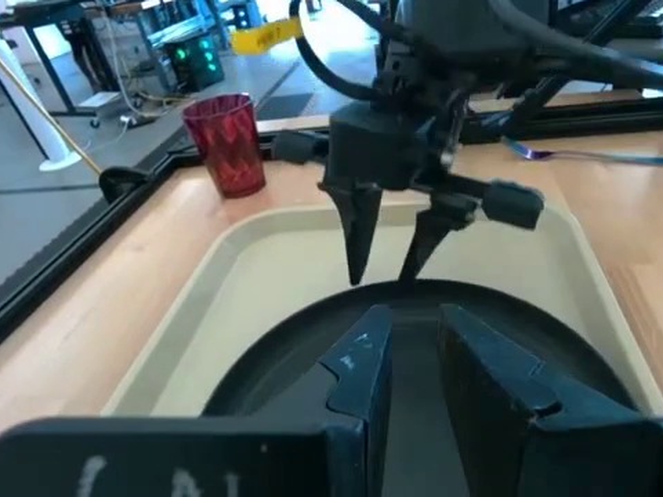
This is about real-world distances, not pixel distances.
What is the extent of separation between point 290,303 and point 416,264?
14.6cm

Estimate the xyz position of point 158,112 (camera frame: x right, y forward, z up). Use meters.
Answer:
(-1.556, 4.206, 1.232)

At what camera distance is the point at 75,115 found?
442.3cm

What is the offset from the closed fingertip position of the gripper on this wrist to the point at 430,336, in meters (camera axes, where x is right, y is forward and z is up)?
(0.048, 0.194, -0.040)

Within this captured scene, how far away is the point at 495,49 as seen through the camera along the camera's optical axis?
0.198 metres

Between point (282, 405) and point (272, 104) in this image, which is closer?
point (282, 405)

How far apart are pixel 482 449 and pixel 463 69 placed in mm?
204

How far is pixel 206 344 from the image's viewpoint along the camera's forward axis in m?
0.382

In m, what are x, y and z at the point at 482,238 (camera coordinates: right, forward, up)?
(0.151, 0.432, 0.010)

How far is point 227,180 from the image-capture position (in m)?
0.589

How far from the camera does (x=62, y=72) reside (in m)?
4.641

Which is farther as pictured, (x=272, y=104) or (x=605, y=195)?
(x=272, y=104)

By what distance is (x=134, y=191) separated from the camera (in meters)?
0.639

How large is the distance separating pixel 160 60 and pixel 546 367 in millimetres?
5141

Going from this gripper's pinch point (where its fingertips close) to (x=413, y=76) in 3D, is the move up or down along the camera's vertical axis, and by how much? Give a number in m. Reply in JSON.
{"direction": "up", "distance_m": 0.120}

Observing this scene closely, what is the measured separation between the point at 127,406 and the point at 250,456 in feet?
1.080

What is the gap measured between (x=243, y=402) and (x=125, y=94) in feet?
15.471

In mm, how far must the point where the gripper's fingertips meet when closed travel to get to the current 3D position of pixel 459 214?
180

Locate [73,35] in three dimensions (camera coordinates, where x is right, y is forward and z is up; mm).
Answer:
(-2368, 4358, 1974)

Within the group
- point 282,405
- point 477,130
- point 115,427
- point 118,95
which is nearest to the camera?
point 115,427

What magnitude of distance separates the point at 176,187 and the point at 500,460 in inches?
25.98

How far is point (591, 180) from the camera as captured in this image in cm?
48.2

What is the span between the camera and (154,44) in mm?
4472

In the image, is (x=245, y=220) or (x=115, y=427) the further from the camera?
(x=245, y=220)

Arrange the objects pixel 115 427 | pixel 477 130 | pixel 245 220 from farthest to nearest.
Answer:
pixel 477 130, pixel 245 220, pixel 115 427

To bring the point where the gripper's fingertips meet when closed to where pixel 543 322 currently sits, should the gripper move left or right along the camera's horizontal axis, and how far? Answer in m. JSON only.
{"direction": "right", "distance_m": 0.111}

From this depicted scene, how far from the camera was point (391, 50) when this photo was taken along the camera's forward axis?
0.860 feet
